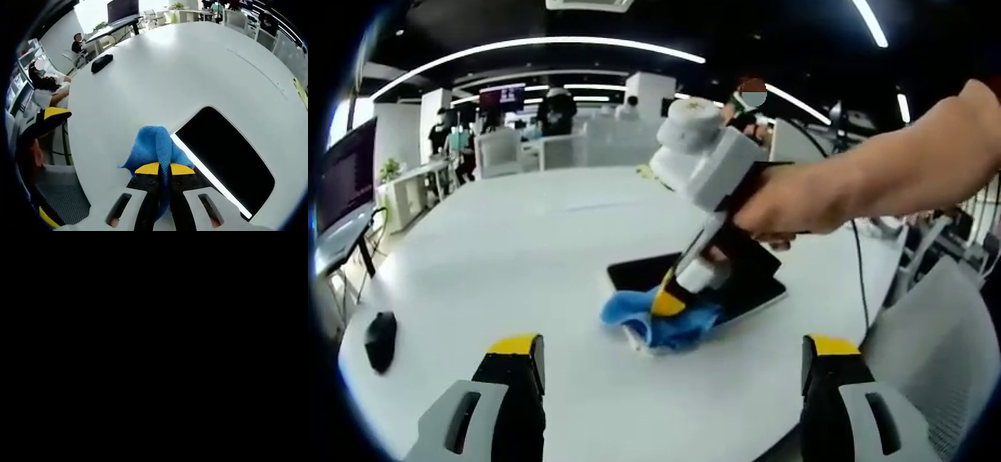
Please compute the straight-line distance between the blue cleaning cloth at pixel (x=153, y=144) and the point at (x=98, y=178). Use m. The actual distance between the blue cleaning cloth at pixel (x=153, y=144) and the point at (x=98, y=178) is close to 0.130 m.
For my depth test, please say which of the white tabletop at pixel (x=182, y=67) and the blue cleaning cloth at pixel (x=153, y=144) is the farther object. Out of the white tabletop at pixel (x=182, y=67) and the blue cleaning cloth at pixel (x=153, y=144), the one further from the camera is the white tabletop.
Measure how far the white tabletop at pixel (x=182, y=67) and the point at (x=169, y=58) are from each other. Use m. Measured point to point, the white tabletop at pixel (x=182, y=67) and the point at (x=169, y=58) are 0.059 m apart.
What distance separates the point at (x=81, y=91) from the point at (x=147, y=102) (m)? Going straight from the point at (x=81, y=91) to the point at (x=147, y=102) covers 0.260 m.
If you measured from the camera, would the point at (x=98, y=178) or the point at (x=105, y=63) be closer? Comparing the point at (x=98, y=178) and the point at (x=105, y=63), the smaller distance from the camera belongs to the point at (x=98, y=178).
From where this photo was taken, how far away is the point at (x=81, y=91) (m)? Along the camera's viewing axis, the point at (x=81, y=91) is 0.260 m out.
From the camera's point of view, which is nearer: the point at (x=147, y=102) or the point at (x=147, y=74)? Of the point at (x=147, y=74) and the point at (x=147, y=102), the one nearer the lens is the point at (x=147, y=102).
